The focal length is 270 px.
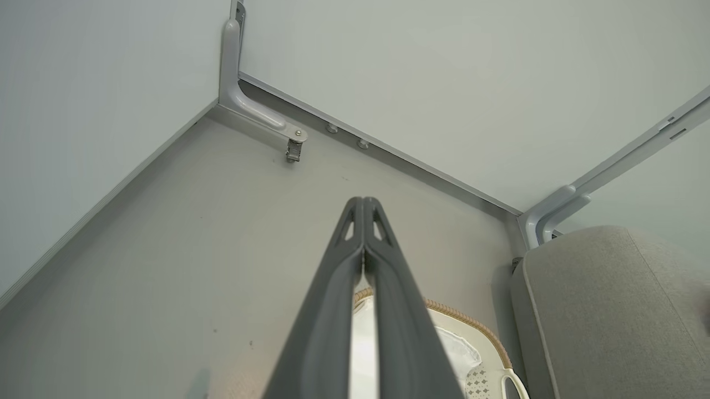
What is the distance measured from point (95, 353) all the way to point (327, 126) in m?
0.64

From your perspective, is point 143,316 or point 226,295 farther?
point 226,295

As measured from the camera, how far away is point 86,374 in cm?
30.2

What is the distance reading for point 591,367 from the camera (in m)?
0.41

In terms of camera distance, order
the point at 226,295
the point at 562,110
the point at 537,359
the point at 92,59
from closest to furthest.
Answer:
the point at 92,59 → the point at 226,295 → the point at 537,359 → the point at 562,110

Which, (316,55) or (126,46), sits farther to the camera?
(316,55)

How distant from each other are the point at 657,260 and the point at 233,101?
81.9 centimetres

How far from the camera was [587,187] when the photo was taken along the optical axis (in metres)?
0.72

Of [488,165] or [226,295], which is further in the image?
[488,165]

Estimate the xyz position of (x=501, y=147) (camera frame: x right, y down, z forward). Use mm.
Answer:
(366, -110, 679)

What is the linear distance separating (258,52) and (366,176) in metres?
0.38

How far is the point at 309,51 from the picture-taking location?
577mm

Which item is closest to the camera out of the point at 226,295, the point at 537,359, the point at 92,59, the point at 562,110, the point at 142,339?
the point at 92,59

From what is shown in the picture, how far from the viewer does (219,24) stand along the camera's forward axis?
42.8 centimetres

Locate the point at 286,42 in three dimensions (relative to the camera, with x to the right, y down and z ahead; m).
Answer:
(-0.145, -0.314, 0.571)

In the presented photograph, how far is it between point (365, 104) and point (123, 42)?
46.3 cm

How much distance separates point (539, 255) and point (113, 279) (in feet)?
2.56

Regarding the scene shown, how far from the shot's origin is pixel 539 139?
647mm

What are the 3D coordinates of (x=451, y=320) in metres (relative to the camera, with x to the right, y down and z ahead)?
(0.148, 0.197, 0.416)

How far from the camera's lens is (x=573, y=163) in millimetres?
680

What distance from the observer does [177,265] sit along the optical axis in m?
0.42

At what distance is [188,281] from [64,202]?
18.8cm

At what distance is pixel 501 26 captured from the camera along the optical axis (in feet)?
1.62
